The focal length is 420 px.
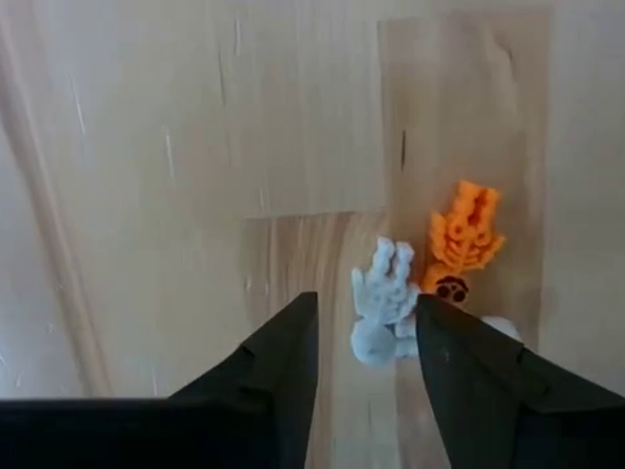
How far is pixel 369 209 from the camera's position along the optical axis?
0.382 feet

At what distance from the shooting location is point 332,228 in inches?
4.66

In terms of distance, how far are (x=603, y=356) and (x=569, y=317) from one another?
18mm

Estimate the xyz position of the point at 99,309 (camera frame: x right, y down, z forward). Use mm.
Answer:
(-64, 23, 129)

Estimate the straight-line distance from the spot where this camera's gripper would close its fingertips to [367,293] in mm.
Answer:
9

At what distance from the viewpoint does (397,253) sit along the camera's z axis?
114 mm

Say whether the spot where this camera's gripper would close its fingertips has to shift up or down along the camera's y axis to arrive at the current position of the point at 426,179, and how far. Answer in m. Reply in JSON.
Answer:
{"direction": "up", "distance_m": 0.035}

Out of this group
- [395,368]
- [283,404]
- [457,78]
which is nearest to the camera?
[283,404]

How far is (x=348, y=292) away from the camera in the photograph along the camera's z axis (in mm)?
123

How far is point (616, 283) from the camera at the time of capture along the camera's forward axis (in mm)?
117

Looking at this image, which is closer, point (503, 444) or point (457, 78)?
point (503, 444)

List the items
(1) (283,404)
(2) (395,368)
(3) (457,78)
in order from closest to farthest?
(1) (283,404) < (3) (457,78) < (2) (395,368)

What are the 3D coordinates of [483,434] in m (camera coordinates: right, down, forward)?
(0.029, 0.033, 0.069)

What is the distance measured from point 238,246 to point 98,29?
66mm

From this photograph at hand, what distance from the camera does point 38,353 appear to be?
134mm

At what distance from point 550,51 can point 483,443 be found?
0.094 m

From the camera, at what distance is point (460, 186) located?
0.365 feet

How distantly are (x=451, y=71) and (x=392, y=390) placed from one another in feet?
0.308

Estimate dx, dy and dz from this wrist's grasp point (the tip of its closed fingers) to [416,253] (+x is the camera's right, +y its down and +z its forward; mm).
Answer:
(14, -15, 9)

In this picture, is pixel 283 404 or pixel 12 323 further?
pixel 12 323

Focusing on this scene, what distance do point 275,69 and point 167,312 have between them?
76 millimetres

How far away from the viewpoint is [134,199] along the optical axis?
0.120 m

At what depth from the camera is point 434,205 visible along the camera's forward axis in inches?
4.52

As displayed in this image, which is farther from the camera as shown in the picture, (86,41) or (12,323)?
(12,323)

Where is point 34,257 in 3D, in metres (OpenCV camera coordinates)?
(-0.082, 0.007, 0.127)

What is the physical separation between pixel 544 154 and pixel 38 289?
0.150 metres

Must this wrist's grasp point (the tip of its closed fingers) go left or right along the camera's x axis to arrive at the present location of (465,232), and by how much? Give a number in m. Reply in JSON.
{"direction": "right", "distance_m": 0.024}
